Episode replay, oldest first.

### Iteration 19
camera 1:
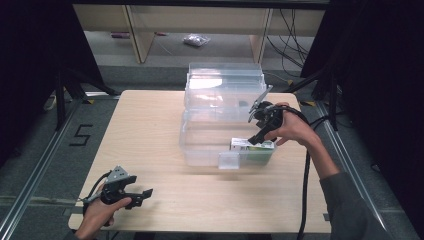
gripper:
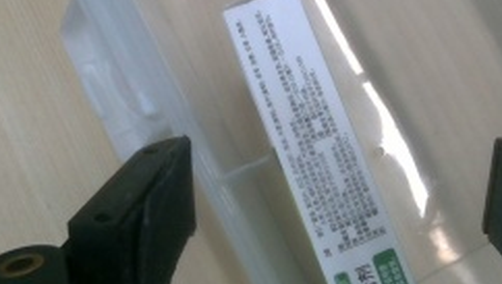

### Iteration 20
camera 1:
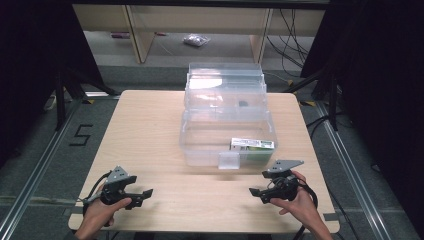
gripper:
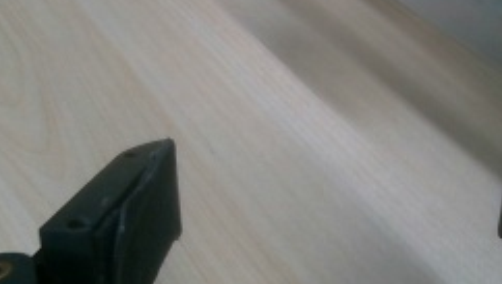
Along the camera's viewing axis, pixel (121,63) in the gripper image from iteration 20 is 205 mm out.
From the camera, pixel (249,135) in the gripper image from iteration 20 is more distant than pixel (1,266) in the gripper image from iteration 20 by 106 mm.
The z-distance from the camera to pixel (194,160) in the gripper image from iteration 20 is 175 mm.
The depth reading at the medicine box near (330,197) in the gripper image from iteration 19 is 152 mm.
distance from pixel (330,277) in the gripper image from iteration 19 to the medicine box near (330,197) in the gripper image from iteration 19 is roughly 26 mm
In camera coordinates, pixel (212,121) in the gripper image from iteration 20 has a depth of 181 mm.
